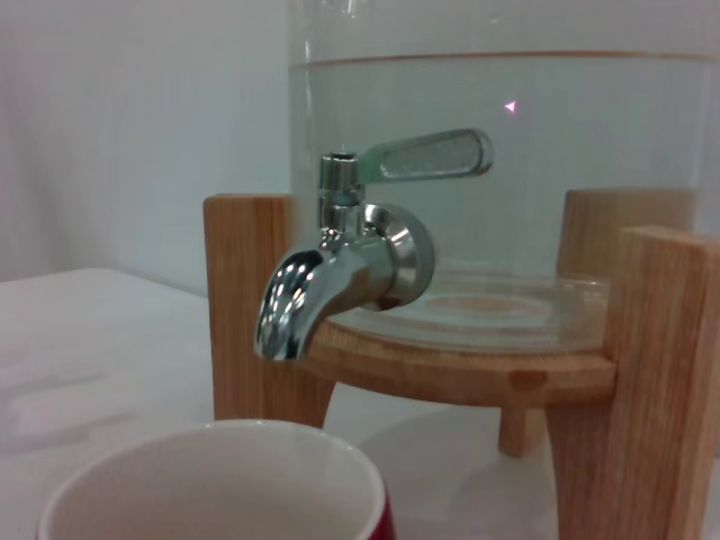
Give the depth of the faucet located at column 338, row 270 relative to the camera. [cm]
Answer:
18.6 cm
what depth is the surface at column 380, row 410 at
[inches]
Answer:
16.3 in
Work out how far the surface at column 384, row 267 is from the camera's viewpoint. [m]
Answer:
0.198 m
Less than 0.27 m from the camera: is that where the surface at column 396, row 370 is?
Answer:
yes
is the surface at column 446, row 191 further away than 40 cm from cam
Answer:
no
